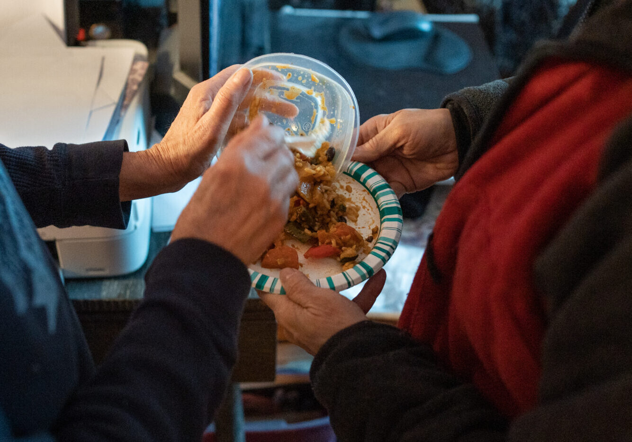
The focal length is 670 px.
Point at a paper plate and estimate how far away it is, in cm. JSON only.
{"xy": [368, 218], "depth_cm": 83.3}
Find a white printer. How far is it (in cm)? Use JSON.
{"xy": [107, 241], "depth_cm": 84.8}
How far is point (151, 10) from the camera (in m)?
1.019
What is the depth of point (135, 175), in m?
0.756
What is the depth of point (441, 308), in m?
0.646
